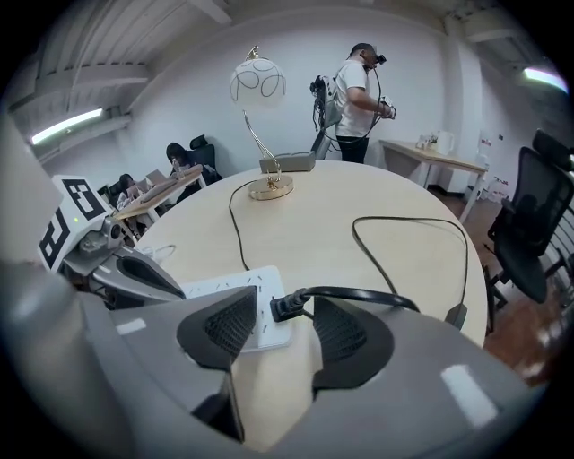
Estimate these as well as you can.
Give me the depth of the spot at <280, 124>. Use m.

approximately 1.452 m

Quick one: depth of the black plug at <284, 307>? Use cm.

approximately 11.3 cm

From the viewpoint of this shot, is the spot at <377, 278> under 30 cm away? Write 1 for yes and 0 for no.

1

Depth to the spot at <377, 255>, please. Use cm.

approximately 18.5 cm

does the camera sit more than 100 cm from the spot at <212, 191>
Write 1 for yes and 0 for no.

0

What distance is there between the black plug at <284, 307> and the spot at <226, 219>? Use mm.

approximately 285 mm

